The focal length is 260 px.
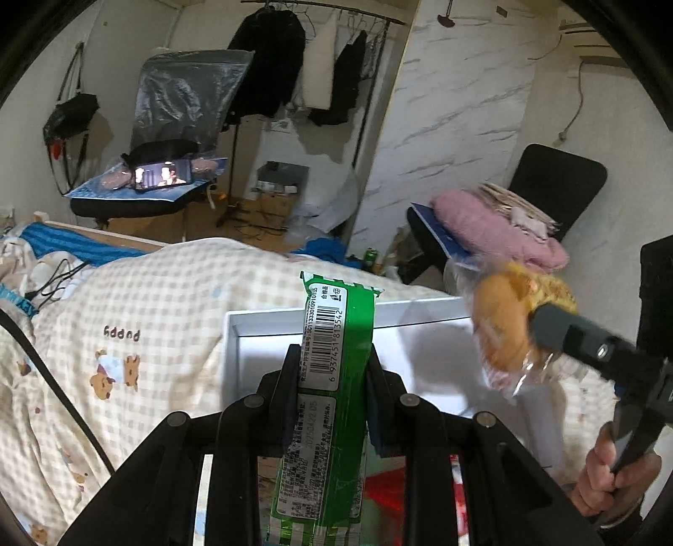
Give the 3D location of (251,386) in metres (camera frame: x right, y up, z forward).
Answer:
(-0.058, -0.074, 0.177)

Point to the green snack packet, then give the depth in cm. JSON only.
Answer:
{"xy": [332, 378], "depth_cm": 9.8}

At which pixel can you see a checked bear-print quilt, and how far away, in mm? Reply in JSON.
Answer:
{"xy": [139, 319], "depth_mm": 189}

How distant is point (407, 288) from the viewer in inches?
10.40

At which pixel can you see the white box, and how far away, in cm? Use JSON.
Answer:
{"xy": [421, 332], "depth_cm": 22.6}

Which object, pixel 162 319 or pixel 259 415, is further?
pixel 162 319

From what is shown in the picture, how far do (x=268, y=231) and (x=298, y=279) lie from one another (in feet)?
4.329

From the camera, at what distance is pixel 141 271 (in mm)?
220

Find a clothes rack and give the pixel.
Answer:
(320, 63)

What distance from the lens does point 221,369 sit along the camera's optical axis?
14.8cm

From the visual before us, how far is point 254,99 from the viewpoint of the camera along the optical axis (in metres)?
1.090

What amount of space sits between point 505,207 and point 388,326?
0.605 meters

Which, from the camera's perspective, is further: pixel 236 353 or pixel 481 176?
pixel 481 176

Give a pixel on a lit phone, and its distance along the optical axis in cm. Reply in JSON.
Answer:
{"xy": [162, 174], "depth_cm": 52.2}

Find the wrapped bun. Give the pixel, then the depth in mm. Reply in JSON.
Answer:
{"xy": [501, 332], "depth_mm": 82}

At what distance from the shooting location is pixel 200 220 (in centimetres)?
141.1

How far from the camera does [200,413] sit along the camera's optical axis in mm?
155

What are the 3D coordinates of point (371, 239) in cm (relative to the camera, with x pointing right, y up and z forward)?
(20.4, 23.5, 124.5)

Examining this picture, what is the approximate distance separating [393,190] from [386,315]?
103.7 cm

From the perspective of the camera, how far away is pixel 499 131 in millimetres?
860

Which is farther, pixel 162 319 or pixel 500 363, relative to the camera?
pixel 162 319

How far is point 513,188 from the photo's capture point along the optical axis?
79.9 centimetres

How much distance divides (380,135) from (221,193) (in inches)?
43.02
